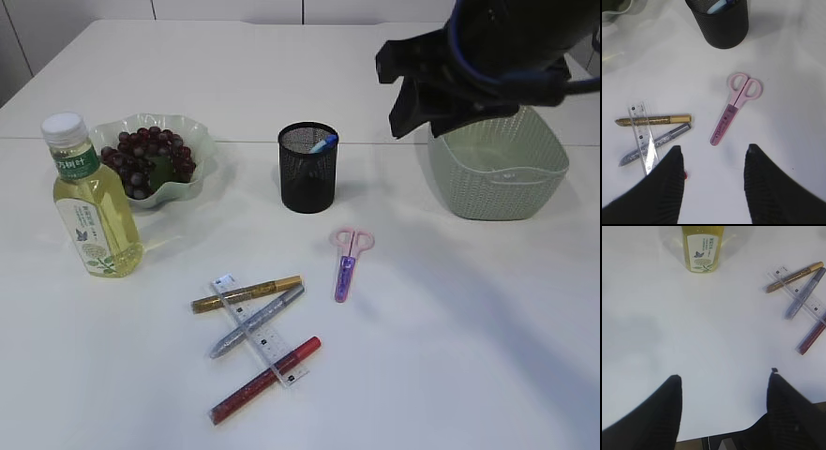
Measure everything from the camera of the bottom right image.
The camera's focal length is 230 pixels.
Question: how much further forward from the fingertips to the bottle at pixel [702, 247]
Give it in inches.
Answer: About 10.3 inches.

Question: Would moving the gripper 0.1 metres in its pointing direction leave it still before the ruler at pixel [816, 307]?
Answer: Yes.

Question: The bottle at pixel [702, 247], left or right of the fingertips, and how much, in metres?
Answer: Left: 0.031 metres.

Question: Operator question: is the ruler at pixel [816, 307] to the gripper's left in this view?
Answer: No.

